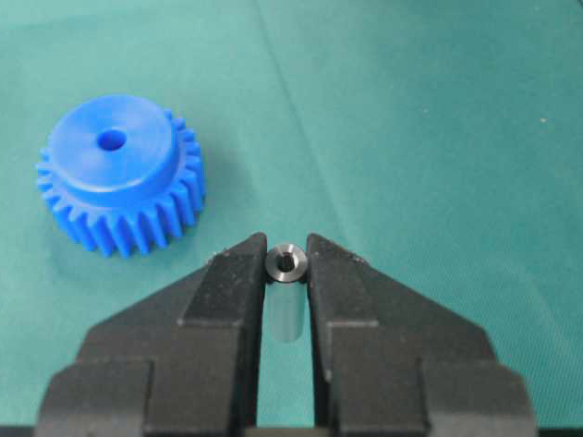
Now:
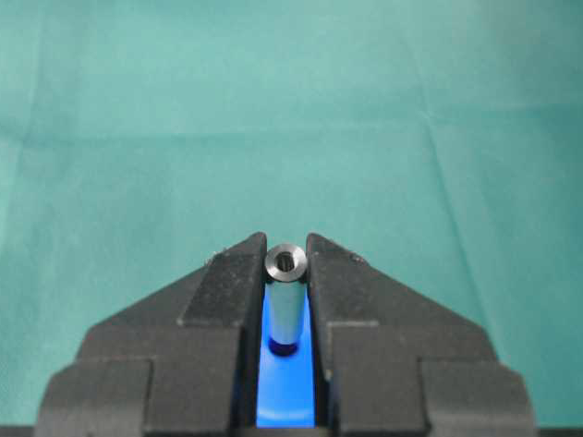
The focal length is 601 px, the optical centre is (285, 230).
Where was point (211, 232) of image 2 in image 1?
[61, 92]
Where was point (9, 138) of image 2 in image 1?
out of view
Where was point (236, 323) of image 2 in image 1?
on the gripper
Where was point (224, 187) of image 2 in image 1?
[71, 56]
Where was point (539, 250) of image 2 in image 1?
[350, 72]
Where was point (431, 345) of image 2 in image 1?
on the gripper
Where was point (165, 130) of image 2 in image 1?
[14, 18]
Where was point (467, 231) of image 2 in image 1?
[289, 65]
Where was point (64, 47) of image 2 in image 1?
out of view
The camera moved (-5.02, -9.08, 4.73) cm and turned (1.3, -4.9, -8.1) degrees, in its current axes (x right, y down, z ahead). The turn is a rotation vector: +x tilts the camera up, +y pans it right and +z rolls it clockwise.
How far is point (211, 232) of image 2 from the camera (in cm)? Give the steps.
In image 1: (61, 92)
Lens distortion: small
Corrected for the turn = (61, 92) rotated by (-1.3, 4.9, 8.1) degrees = (139, 84)
Parallax in y = 84 - 232 = -148 px
Pixels from centre = 84 - 230 = -146 px
Depth = (focal length * move down - pixels from centre * move ahead) / parallax = (601 * (-9.08) - (-146) * 4.73) / (-148) = (-5457.08 - (-690.58)) / (-148) = -4766.5 / (-148) = 32.2 cm
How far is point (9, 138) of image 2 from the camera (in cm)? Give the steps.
In image 1: out of view, so can't triangulate
Estimated depth: about 35.3 cm
